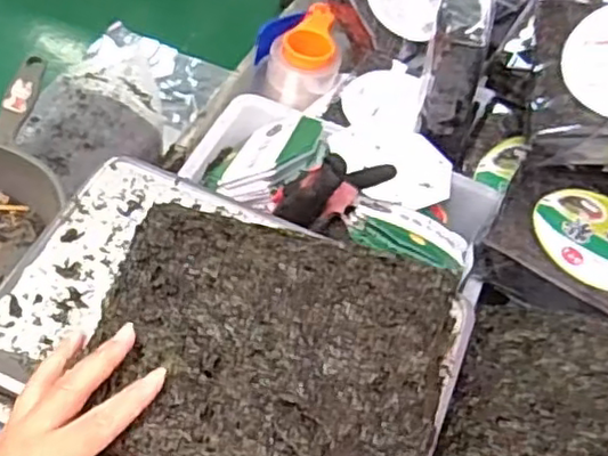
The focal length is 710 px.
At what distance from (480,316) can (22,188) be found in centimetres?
53.7

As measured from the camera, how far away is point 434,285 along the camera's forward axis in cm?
45.9

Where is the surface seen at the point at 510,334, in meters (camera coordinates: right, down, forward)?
(0.174, 0.094, 0.631)

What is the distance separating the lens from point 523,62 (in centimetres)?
97.7

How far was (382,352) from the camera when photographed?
0.42 metres

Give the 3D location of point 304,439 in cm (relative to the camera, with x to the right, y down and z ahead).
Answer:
(0.0, 11.4, 37.1)

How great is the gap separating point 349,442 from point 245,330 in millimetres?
88

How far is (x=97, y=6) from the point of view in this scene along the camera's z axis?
2.63 m

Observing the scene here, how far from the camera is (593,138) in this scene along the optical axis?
0.86 meters

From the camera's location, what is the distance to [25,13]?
2424mm

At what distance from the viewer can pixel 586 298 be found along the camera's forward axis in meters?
0.76

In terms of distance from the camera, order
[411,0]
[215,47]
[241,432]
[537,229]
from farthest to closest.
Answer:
[215,47] > [411,0] > [537,229] > [241,432]

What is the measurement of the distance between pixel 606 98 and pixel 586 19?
0.11 meters

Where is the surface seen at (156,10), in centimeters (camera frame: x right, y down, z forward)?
(-56.3, -80.6, 273.1)

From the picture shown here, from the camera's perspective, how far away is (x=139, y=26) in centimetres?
267.9

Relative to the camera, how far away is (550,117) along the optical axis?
0.86 meters

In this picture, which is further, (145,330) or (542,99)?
(542,99)

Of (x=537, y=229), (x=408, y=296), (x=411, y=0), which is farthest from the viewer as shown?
(x=411, y=0)

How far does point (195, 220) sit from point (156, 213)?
26mm

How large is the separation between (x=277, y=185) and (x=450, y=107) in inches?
9.78

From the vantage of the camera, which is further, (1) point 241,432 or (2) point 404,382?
(2) point 404,382

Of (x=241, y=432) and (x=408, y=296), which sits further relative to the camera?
(x=408, y=296)

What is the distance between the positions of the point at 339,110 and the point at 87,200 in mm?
587
